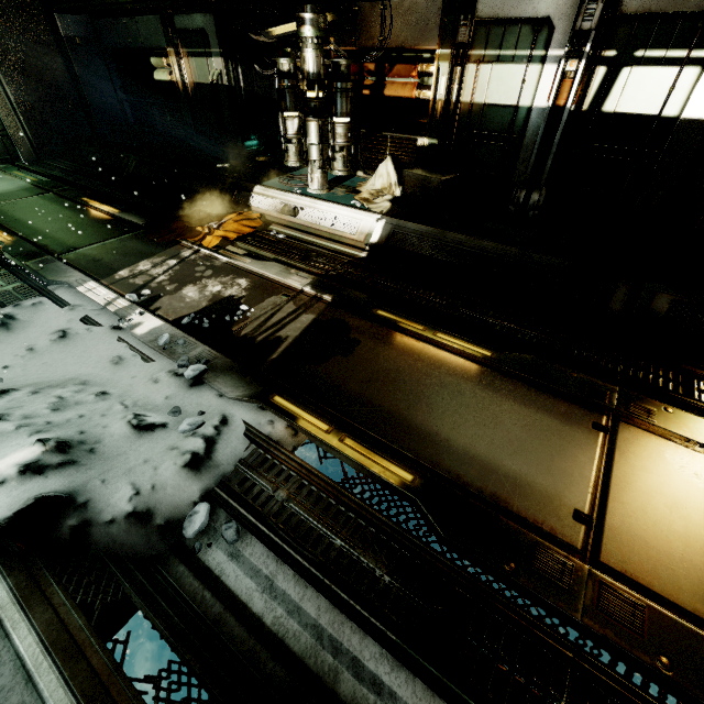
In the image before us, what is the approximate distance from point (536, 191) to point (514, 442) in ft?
14.7

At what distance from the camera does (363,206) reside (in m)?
5.94

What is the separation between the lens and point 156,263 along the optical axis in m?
5.17

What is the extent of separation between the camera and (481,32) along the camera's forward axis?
17.0 ft

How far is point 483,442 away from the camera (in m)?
2.82

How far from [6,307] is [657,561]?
21.2ft

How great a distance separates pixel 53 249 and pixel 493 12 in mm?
7394

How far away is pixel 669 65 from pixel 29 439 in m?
7.53

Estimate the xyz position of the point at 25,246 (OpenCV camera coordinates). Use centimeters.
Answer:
(-504, -162, 544)

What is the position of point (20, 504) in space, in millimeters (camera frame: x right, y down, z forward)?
(-1784, 820, 1894)

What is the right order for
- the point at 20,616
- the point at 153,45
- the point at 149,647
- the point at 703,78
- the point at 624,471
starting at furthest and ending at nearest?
1. the point at 153,45
2. the point at 703,78
3. the point at 149,647
4. the point at 624,471
5. the point at 20,616

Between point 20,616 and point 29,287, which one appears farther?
point 29,287

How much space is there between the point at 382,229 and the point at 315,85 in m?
2.47

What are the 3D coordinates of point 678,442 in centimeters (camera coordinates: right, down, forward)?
(264, 74, 285)

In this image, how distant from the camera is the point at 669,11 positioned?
4094mm

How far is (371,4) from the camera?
575 cm

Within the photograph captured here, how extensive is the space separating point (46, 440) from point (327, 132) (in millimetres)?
6226

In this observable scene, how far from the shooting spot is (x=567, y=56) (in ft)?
15.2

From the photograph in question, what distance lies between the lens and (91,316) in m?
4.06

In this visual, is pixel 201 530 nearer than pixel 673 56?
Yes

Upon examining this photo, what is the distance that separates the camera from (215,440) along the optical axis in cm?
268

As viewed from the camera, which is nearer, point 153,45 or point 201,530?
point 201,530

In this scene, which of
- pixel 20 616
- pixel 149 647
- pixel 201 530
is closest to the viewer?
pixel 20 616
